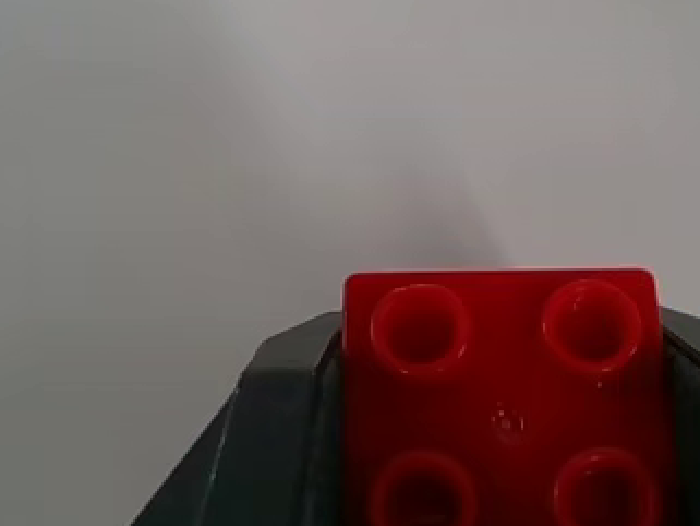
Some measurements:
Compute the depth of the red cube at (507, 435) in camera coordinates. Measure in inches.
3.1 in.

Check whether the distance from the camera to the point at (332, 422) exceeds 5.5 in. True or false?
False.

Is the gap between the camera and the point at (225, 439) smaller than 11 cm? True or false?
True.

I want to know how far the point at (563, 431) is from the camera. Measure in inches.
3.1 in.

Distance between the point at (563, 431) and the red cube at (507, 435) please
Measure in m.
0.005 m.

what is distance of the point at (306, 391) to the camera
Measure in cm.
7.4 cm.

